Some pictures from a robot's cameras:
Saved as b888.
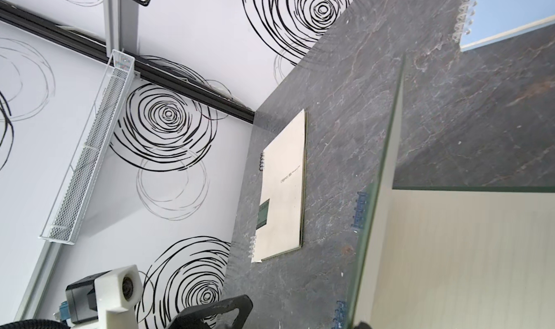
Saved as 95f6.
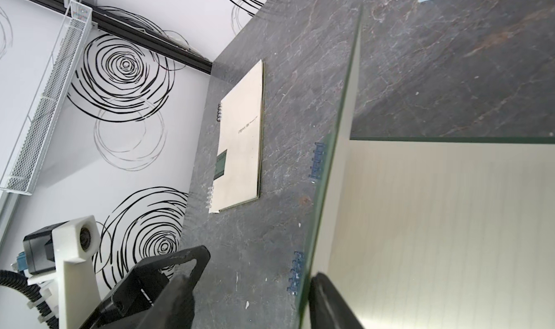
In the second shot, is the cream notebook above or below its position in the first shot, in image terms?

above

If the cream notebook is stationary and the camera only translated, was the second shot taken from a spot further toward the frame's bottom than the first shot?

yes

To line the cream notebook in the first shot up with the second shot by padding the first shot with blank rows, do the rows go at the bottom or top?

bottom

